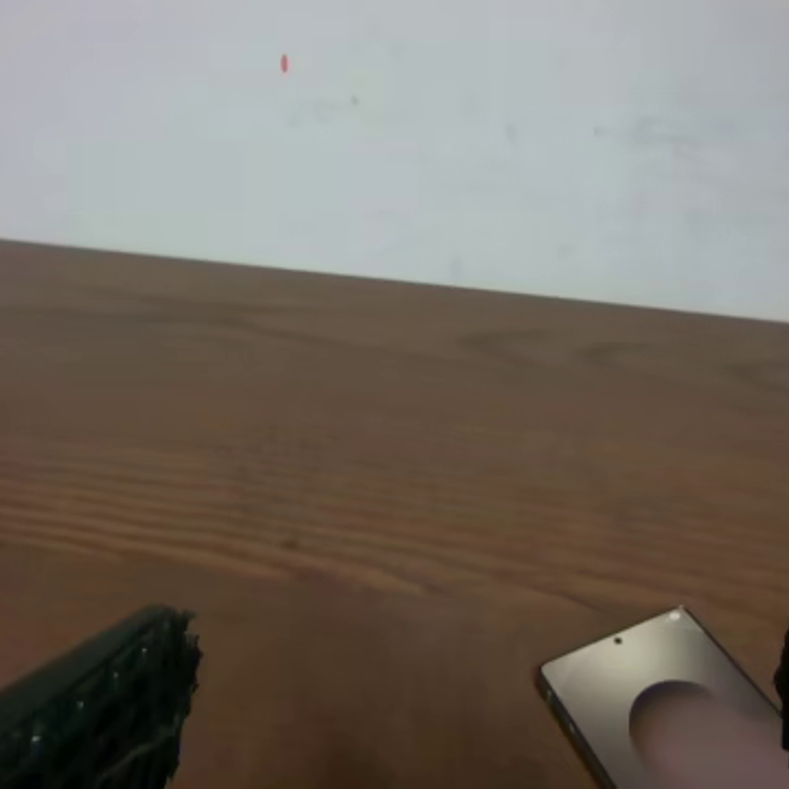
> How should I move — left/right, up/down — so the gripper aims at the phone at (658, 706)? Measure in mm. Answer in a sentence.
Correction is 64mm right and 156mm down.
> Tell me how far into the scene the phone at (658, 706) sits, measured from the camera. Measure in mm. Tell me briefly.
Somewhere near 274mm.
